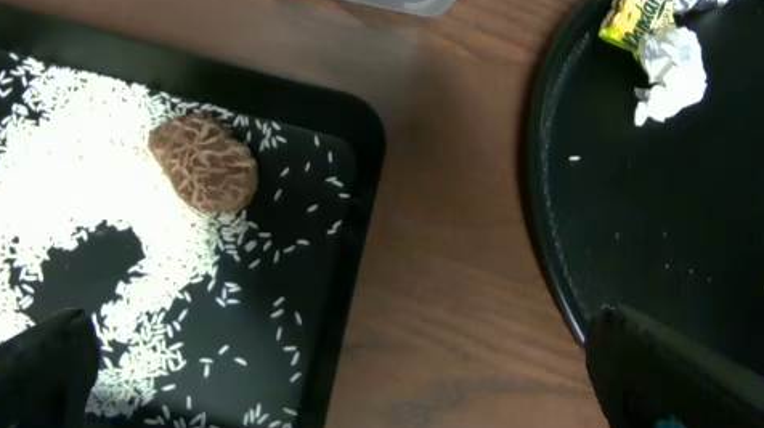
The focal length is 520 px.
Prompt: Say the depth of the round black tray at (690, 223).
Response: Roughly 0.309 metres.

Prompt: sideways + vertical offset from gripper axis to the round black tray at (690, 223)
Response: Right by 0.207 metres; down by 0.104 metres.

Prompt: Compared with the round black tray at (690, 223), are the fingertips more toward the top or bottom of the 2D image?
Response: Bottom.

